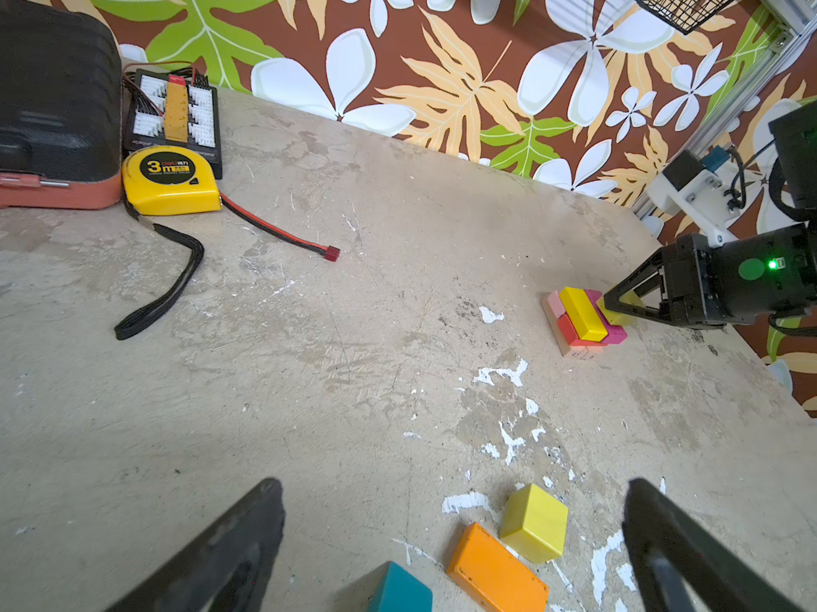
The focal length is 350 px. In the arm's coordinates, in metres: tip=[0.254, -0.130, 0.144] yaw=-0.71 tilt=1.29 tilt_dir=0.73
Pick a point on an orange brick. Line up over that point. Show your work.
Orange brick: pixel (496, 576)
Where the gripper would land: (343, 592)
Gap right in the image ≈ 0.084 m
Gap up in the image ≈ 0.009 m
Image right, in the arm's axes = (cos(yaw), sin(yaw)) = (cos(-0.71), sin(-0.71)) = (0.758, -0.652)
Image up, in the arm's axes = (-sin(yaw), cos(yaw)) = (0.652, 0.758)
Move = gap right × image right + gap up × image up = 0.084 × (0.758, -0.652) + 0.009 × (0.652, 0.758) = (0.070, -0.048) m
New position = tip + move = (0.254, -0.130) + (0.070, -0.048) = (0.324, -0.178) m
Distance to move = √(0.070² + (-0.048)²) = 0.085 m
Already lined up (within 0.02 m)? 0.085 ≥ 0.02, so no
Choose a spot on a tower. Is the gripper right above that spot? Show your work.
Tower: pixel (582, 314)
Where the gripper would land: (343, 592)
Gap right in the image ≈ 0.191 m
Gap up in the image ≈ 0.218 m
Image right, in the arm's axes = (cos(yaw), sin(yaw)) = (cos(-0.71), sin(-0.71)) = (0.758, -0.652)
Image up, in the arm's axes = (-sin(yaw), cos(yaw)) = (0.652, 0.758)
Move = gap right × image right + gap up × image up = 0.191 × (0.758, -0.652) + 0.218 × (0.652, 0.758) = (0.287, 0.041) m
New position = tip + move = (0.254, -0.130) + (0.287, 0.041) = (0.541, -0.089) m
Distance to move = √(0.287² + 0.041²) = 0.290 m
Lined up (within 0.02 m)? 0.290 ≥ 0.02, so no
